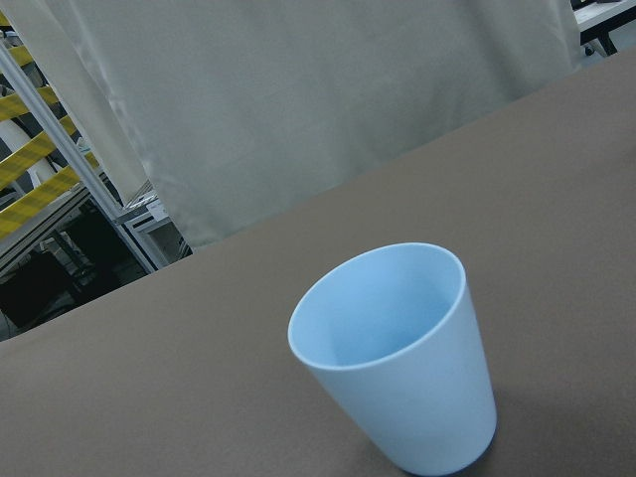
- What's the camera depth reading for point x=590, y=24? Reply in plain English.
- The depth of point x=590, y=24 is 1065 mm.
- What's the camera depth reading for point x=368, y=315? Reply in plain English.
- The depth of point x=368, y=315 is 227 mm.
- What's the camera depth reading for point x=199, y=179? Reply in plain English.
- The depth of point x=199, y=179 is 1140 mm.
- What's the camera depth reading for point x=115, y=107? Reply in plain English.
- The depth of point x=115, y=107 is 1070 mm.
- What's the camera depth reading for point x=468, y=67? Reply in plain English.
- The depth of point x=468, y=67 is 1065 mm.
